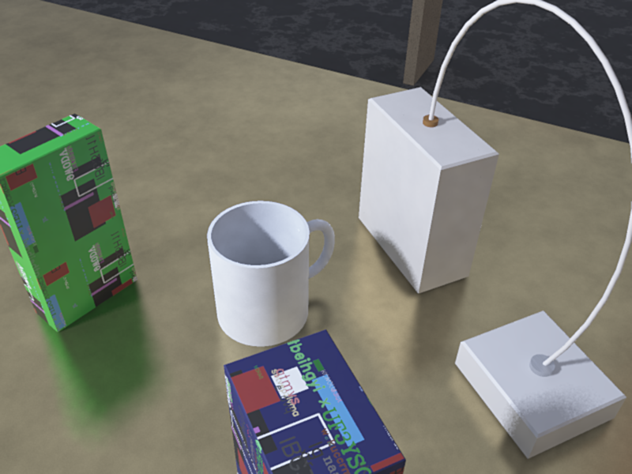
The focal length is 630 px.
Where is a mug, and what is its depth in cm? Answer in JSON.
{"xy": [265, 289], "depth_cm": 53.3}
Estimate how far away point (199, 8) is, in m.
3.237
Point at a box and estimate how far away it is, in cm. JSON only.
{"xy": [64, 220], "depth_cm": 53.7}
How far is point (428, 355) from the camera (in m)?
0.578
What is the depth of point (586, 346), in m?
0.588
